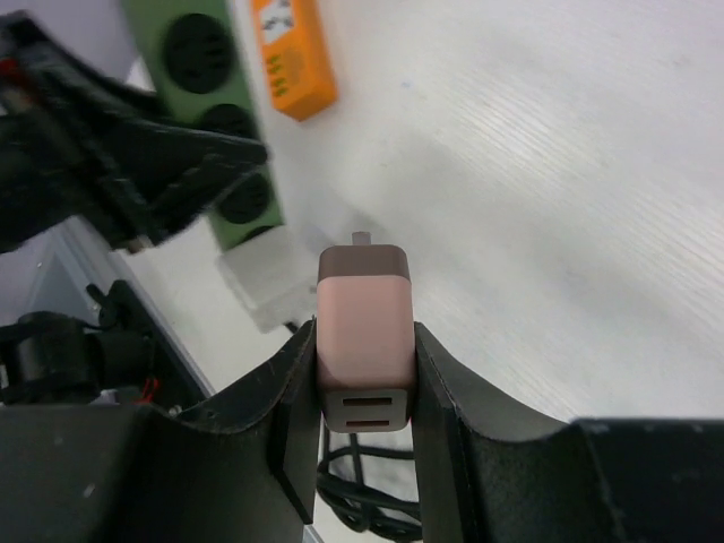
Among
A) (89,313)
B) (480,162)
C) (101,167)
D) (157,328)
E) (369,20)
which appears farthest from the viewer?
(89,313)

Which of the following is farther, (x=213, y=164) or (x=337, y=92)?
(x=337, y=92)

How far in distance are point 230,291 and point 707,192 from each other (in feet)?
1.285

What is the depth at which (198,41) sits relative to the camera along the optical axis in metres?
0.209

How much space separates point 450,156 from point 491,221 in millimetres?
58

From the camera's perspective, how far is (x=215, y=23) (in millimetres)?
208

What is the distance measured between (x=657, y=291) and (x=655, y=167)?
7.3 centimetres

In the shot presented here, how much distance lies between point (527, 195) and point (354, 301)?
21.9cm

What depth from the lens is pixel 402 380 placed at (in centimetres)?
11.1

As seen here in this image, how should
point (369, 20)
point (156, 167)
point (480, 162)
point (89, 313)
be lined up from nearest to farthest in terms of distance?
point (156, 167) → point (480, 162) → point (369, 20) → point (89, 313)

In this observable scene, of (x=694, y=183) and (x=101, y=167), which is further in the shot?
(x=694, y=183)

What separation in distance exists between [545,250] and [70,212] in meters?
0.272

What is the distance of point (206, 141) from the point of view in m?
0.233

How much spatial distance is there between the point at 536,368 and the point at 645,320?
7.1 cm

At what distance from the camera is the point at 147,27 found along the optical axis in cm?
19.7

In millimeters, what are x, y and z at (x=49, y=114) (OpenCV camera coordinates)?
(-129, -66, 177)

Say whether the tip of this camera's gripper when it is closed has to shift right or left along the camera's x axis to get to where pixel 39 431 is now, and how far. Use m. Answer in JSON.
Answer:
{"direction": "left", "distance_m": 0.023}

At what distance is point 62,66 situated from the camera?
174 millimetres

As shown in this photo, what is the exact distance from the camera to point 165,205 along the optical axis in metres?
0.235

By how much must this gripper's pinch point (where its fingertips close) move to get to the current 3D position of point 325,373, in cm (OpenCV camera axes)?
(-1.0, 0.6, -3.6)

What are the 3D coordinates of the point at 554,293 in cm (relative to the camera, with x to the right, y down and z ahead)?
(12.0, 1.0, 29.0)

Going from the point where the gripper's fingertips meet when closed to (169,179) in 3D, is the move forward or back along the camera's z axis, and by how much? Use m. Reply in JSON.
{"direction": "forward", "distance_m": 0.081}

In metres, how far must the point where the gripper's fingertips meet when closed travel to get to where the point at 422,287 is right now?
0.194

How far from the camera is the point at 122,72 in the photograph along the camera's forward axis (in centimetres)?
55.7

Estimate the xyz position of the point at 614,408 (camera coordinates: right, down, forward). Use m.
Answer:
(0.150, 0.080, 0.272)

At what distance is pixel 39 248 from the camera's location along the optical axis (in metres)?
0.656

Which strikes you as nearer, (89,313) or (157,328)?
(157,328)
